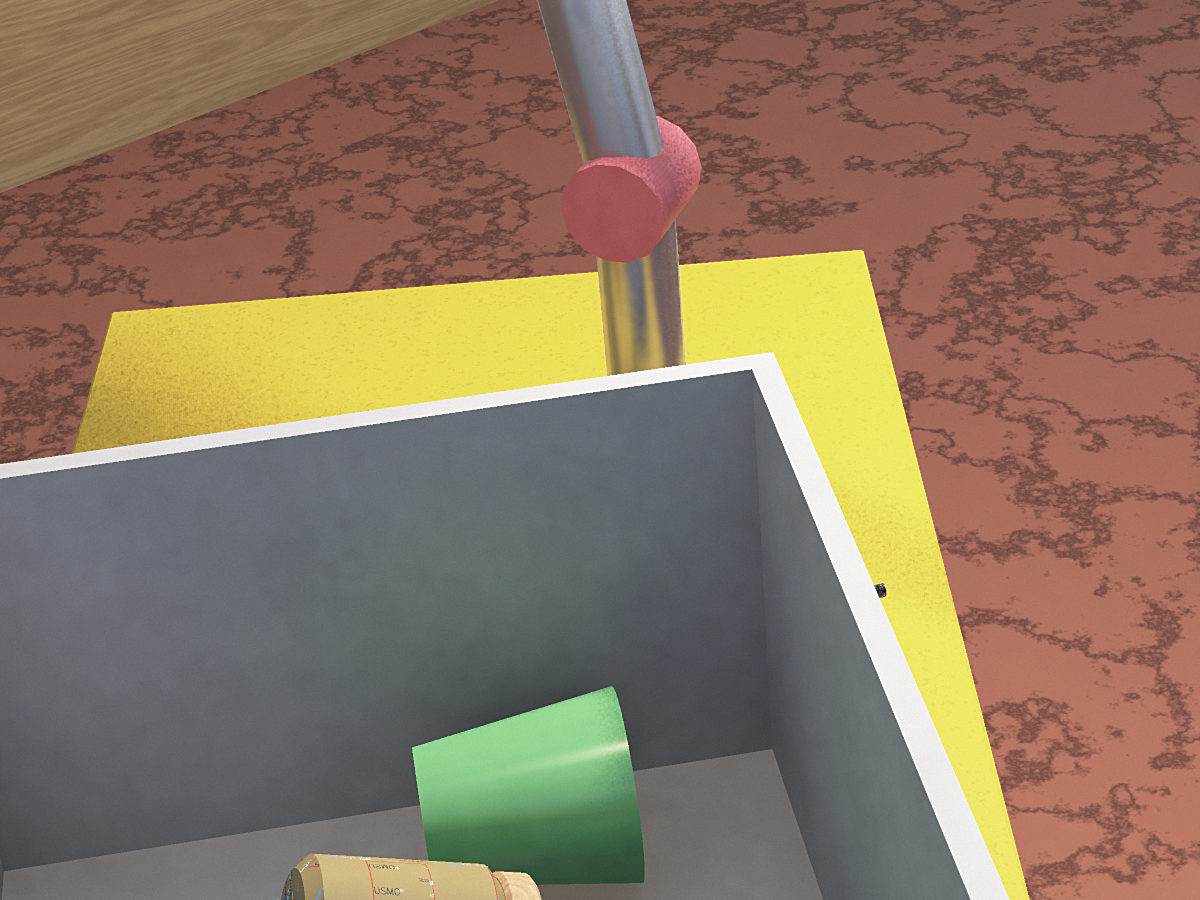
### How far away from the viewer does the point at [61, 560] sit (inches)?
43.9 inches, roughly.

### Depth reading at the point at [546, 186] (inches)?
About 135.5 inches.

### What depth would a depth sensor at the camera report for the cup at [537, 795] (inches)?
43.6 inches from the camera.

